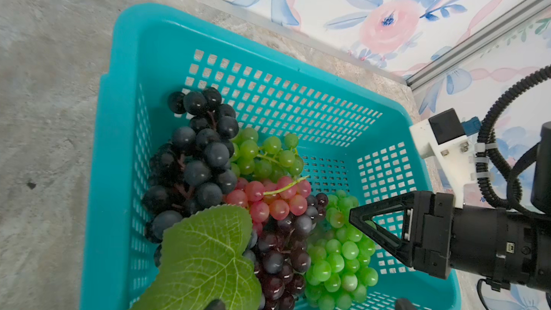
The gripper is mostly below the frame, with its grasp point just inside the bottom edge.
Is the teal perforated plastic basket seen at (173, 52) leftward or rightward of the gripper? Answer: left
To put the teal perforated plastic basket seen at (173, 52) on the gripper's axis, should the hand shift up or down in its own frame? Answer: up
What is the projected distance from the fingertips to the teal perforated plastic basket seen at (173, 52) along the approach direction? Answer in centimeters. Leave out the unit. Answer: 14.5
